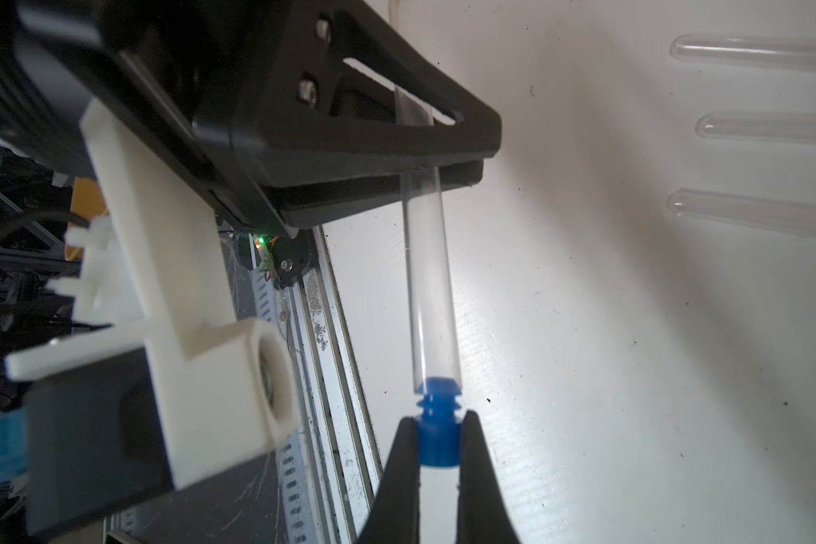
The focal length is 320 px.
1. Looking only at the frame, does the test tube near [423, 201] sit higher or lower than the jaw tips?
In the frame, the test tube near [423, 201] appears higher than the jaw tips.
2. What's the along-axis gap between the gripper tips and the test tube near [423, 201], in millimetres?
I'd say 42 mm.
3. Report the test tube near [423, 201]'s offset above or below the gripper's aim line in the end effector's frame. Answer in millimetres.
Move 54 mm up.
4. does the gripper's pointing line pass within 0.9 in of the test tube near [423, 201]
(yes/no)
No
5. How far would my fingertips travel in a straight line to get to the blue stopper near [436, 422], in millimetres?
Estimated at 10 mm.
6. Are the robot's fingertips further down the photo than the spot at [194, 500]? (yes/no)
No.
